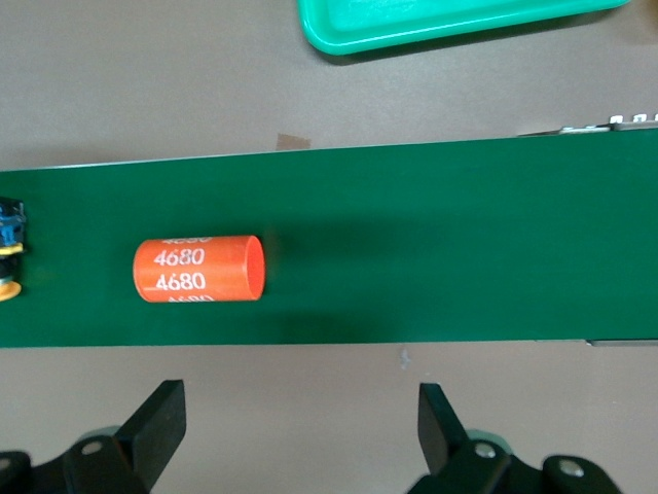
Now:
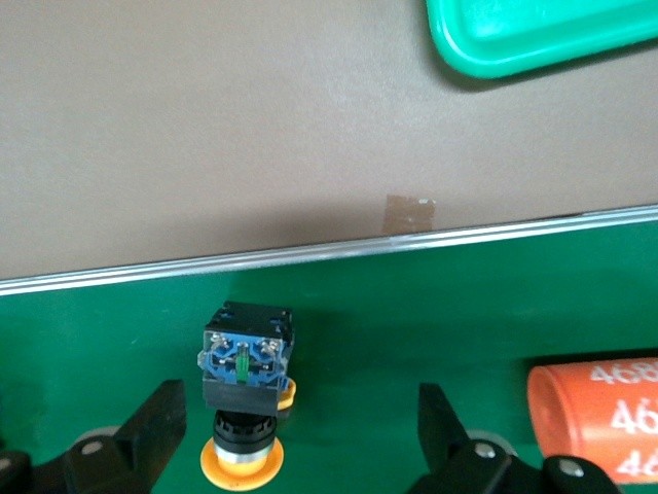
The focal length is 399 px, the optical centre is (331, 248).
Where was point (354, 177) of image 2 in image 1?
[256, 119]
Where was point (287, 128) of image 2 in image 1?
[212, 81]
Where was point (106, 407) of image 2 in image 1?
[72, 253]
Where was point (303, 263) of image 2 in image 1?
[202, 160]
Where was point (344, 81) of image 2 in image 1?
[251, 52]
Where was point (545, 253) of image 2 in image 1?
[346, 161]
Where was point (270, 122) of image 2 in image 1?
[201, 76]
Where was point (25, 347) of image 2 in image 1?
[20, 209]
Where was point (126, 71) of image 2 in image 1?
[102, 32]
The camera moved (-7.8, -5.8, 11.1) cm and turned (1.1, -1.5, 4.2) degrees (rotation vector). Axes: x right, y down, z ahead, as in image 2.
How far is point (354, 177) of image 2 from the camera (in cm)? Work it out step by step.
In image 1: (256, 119)
Lens distortion: small
With the camera's turn undone = (256, 119) rotated by (-1.1, 1.5, -4.2) degrees = (258, 133)
Shift in x = 258 - 354 = -96 px
Pixels from centre = 258 - 331 = -73 px
Depth = (focal length * move right - pixels from centre * move ahead) / shift = (399 * (-7.8) - (-73) * 11.1) / (-96) = (-3112.2 - (-810.3)) / (-96) = -2301.9 / (-96) = 24.0 cm
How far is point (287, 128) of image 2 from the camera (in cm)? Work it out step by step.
In image 1: (212, 81)
Lens distortion: small
With the camera's turn undone = (212, 81) rotated by (-1.1, 1.5, -4.2) degrees = (213, 100)
Shift in x = 213 - 287 = -74 px
Pixels from centre = 213 - 331 = -118 px
Depth = (focal length * move right - pixels from centre * move ahead) / shift = (399 * (-7.8) - (-118) * 11.1) / (-74) = (-3112.2 - (-1309.8)) / (-74) = -1802.4 / (-74) = 24.4 cm
